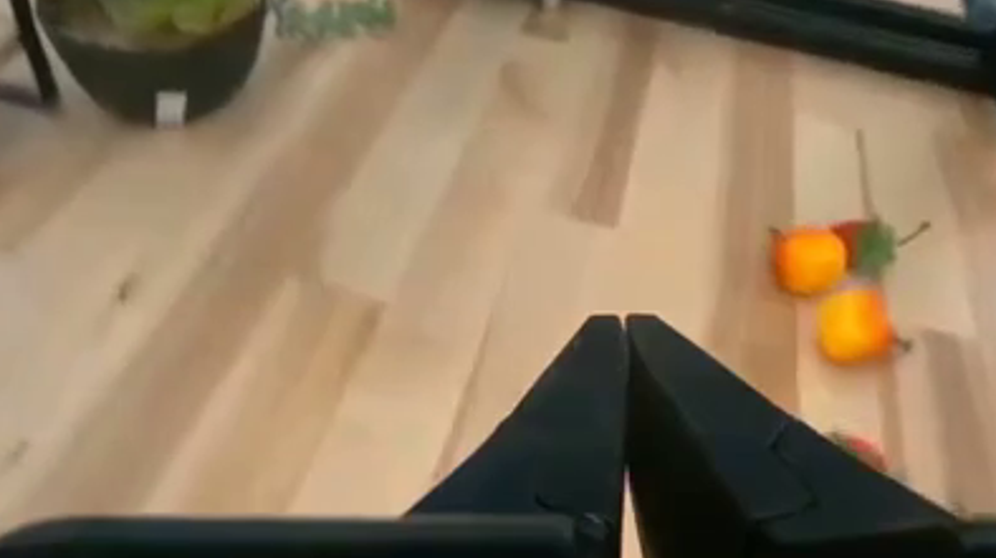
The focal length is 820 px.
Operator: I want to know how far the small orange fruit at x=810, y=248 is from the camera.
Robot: 375 mm or so.
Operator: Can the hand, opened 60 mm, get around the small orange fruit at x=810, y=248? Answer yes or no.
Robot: yes
